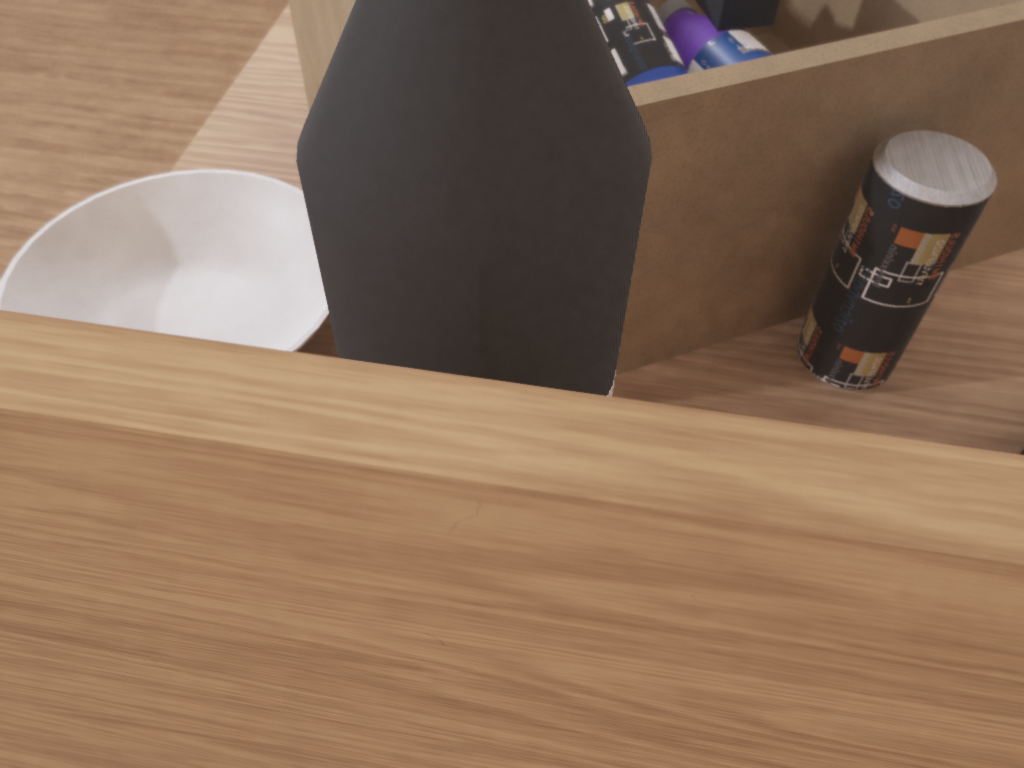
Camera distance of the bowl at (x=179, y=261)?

514 millimeters

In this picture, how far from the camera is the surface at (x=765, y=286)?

461 millimeters

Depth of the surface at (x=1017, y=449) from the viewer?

440 millimeters

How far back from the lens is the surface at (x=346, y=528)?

147 millimeters

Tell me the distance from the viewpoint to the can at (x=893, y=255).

388 millimeters

